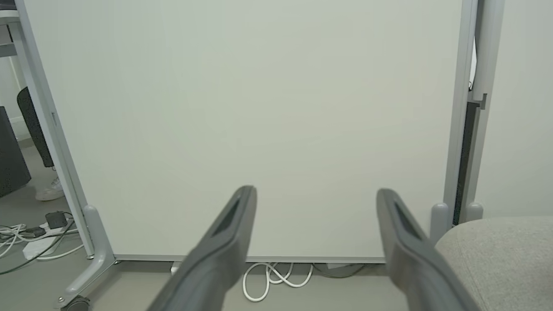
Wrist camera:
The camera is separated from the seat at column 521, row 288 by 281 mm.
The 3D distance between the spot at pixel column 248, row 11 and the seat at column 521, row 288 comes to 662 mm.
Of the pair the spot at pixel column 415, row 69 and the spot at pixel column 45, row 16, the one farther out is the spot at pixel column 45, row 16.
